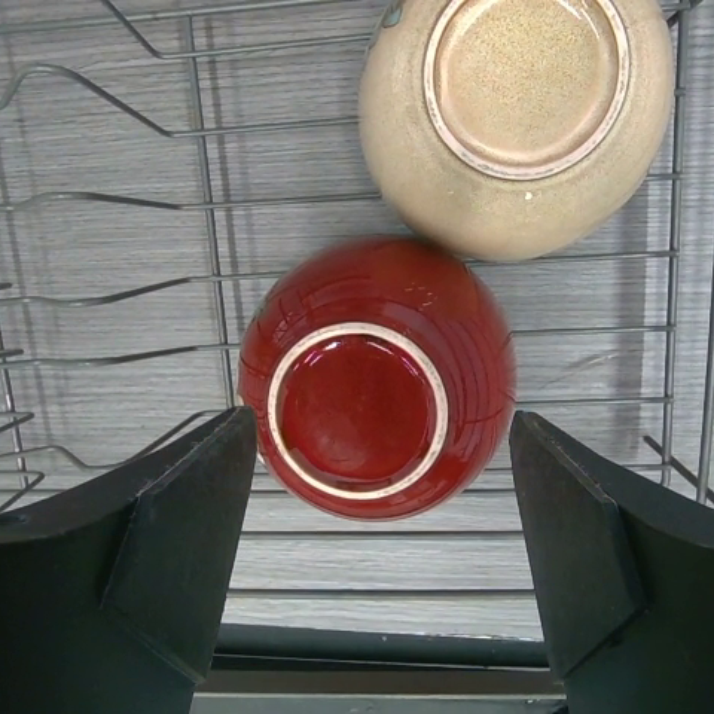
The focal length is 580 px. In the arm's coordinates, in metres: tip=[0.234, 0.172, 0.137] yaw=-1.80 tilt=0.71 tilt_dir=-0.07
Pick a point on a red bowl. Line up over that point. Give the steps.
Red bowl: at (377, 357)
Spot straight below the gripper: (396, 394)
Offset right in the picture ~ -0.007 m
Offset up in the picture ~ 0.011 m
Picture right, in the arm's axes = (cos(yaw), sin(yaw)) = (cos(-1.80), sin(-1.80)) = (-0.227, -0.974)
Picture up, in the arm's axes = (-sin(yaw), cos(yaw)) = (0.974, -0.227)
Move = offset right * picture right + offset up * picture up = -0.007 * (-0.227, -0.974) + 0.011 * (0.974, -0.227) = (0.012, 0.004) m
Goal = tip + move = (0.234, 0.172) + (0.012, 0.004) = (0.246, 0.176) m
Distance to move = sqrt(0.012**2 + 0.004**2) = 0.013 m
Lined up already (within 0.02 m)? 0.013 < 0.02, so yes
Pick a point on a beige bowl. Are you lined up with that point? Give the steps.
Beige bowl: at (515, 115)
Spot straight below the gripper: (396, 394)
Offset right in the picture ~ 0.033 m
Offset up in the picture ~ 0.084 m
Picture right, in the arm's axes = (cos(yaw), sin(yaw)) = (cos(-1.80), sin(-1.80)) = (-0.227, -0.974)
Picture up, in the arm's axes = (-sin(yaw), cos(yaw)) = (0.974, -0.227)
Move = offset right * picture right + offset up * picture up = 0.033 * (-0.227, -0.974) + 0.084 * (0.974, -0.227) = (0.074, -0.051) m
Goal = tip + move = (0.234, 0.172) + (0.074, -0.051) = (0.308, 0.121) m
Distance to move = sqrt(0.074**2 + (-0.051)**2) = 0.090 m
Lined up (within 0.02 m)? 0.090 >= 0.02, so no
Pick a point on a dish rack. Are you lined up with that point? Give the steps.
Dish rack: at (131, 167)
Spot straight below the gripper: (396, 394)
Offset right in the picture ~ -0.134 m
Offset up in the picture ~ 0.082 m
Picture right, in the arm's axes = (cos(yaw), sin(yaw)) = (cos(-1.80), sin(-1.80)) = (-0.227, -0.974)
Picture up, in the arm's axes = (-sin(yaw), cos(yaw)) = (0.974, -0.227)
Move = offset right * picture right + offset up * picture up = -0.134 * (-0.227, -0.974) + 0.082 * (0.974, -0.227) = (0.110, 0.112) m
Goal = tip + move = (0.234, 0.172) + (0.110, 0.112) = (0.344, 0.284) m
Distance to move = sqrt(0.110**2 + 0.112**2) = 0.157 m
Lined up (within 0.02 m)? 0.157 >= 0.02, so no
